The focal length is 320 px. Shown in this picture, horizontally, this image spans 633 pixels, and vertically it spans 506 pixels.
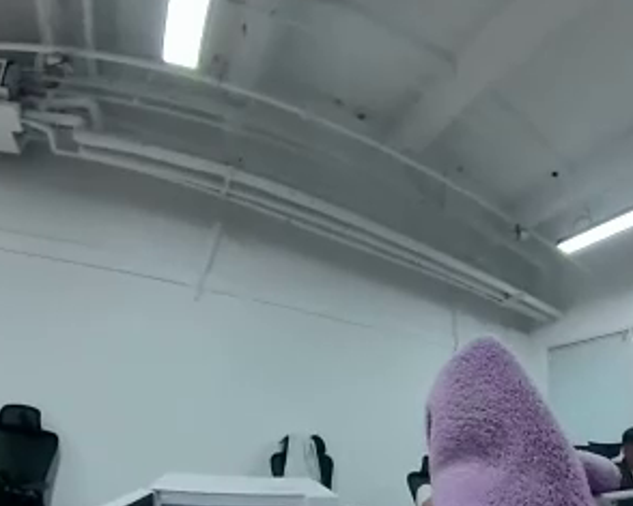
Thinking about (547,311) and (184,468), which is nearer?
(184,468)

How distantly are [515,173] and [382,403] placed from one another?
2.617 meters

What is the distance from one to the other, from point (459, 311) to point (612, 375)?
183.4 centimetres

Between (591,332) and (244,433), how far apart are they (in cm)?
362.1

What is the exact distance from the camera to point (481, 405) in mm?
99

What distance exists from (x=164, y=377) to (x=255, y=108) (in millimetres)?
2099

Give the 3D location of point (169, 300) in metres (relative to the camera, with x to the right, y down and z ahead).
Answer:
(-1.092, 0.299, 2.441)

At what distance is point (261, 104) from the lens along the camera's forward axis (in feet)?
9.128

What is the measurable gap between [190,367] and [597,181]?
3755 millimetres

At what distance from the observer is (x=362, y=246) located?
2772 mm

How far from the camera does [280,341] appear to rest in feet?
8.321

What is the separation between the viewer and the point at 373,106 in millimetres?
2872

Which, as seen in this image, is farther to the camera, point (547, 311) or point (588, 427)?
point (547, 311)

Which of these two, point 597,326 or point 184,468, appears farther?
point 597,326

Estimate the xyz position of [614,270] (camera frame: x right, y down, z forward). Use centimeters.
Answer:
(321.8, -5.2, 268.4)

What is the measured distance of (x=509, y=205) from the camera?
331.1 cm

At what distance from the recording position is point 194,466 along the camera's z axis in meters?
1.928

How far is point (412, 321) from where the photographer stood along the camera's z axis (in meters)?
3.018

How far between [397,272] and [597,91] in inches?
95.81

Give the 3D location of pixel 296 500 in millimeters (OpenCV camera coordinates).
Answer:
(-80, 538, 602)

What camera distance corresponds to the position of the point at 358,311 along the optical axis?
2.882 meters
